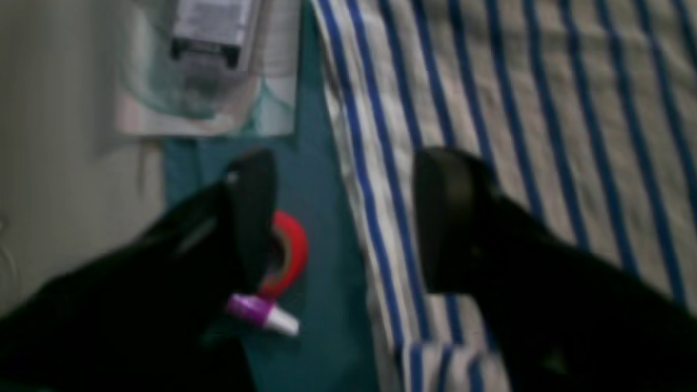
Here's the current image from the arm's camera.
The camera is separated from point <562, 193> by 7 inches.
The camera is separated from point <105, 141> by 9 inches.
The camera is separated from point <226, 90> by 9 inches.
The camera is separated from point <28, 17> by 10 inches.
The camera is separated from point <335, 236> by 8 inches.
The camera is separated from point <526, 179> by 7 inches.
